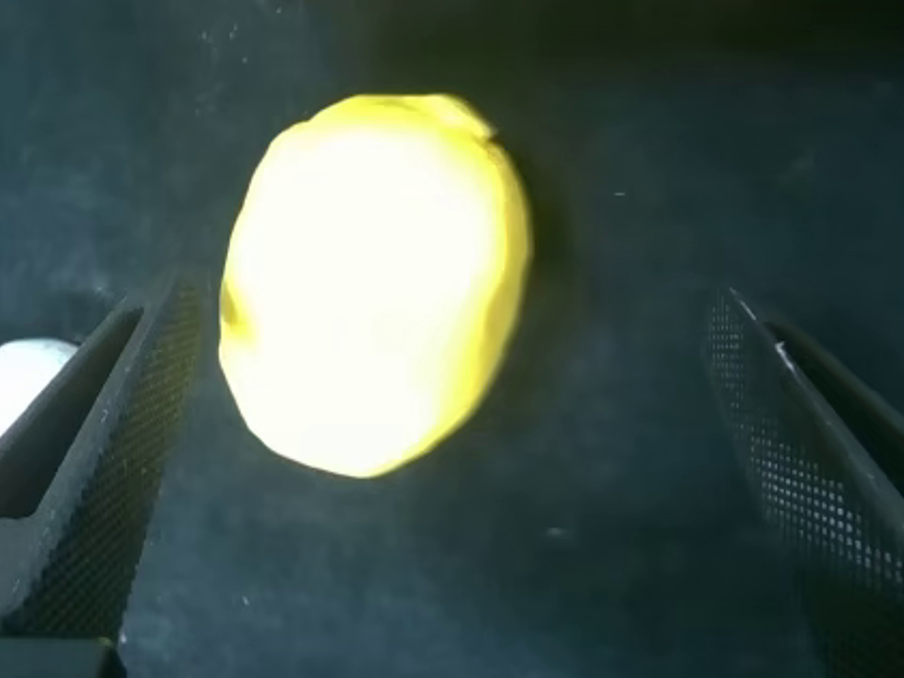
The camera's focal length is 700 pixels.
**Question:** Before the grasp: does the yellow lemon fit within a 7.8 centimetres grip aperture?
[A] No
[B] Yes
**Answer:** B

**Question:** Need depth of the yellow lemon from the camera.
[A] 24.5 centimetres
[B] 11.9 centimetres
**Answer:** B

